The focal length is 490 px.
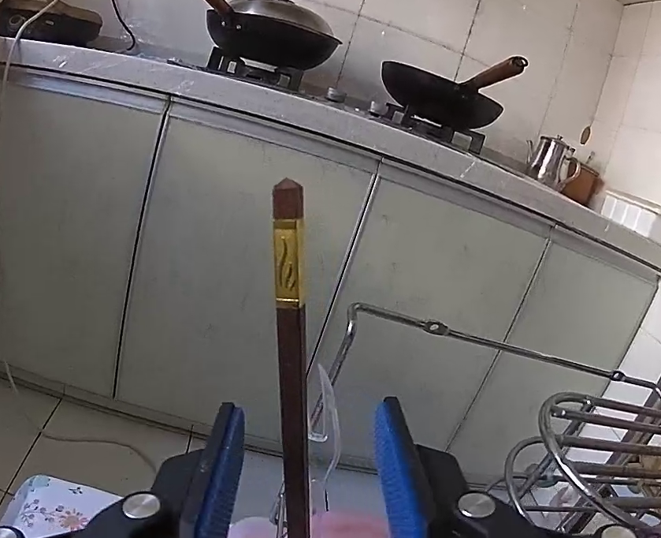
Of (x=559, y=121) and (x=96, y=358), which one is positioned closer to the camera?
(x=96, y=358)

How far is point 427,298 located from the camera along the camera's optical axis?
37.46 inches

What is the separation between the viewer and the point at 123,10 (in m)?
1.176

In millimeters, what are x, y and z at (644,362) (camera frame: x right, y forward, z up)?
(768, 987, -217)

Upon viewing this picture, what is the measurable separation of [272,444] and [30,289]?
25.05 inches

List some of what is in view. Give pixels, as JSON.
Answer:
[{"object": "dish rack", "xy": [647, 465]}, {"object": "clear plastic spoon", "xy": [328, 417]}, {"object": "dark brown chopstick", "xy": [290, 386]}]

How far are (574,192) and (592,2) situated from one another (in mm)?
704

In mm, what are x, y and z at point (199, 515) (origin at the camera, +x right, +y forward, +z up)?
(-23, 76, -43)

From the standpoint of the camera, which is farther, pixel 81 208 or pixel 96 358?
pixel 96 358

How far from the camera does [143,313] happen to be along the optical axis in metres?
0.908

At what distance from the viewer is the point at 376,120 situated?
2.811 ft

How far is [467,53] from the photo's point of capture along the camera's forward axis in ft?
4.323

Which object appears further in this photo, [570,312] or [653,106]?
[653,106]

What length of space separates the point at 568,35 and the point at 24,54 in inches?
59.36

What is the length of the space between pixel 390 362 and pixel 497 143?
823 mm

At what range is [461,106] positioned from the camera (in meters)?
1.009

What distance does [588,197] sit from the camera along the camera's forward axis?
1.275 m

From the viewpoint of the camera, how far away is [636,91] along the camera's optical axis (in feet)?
3.933
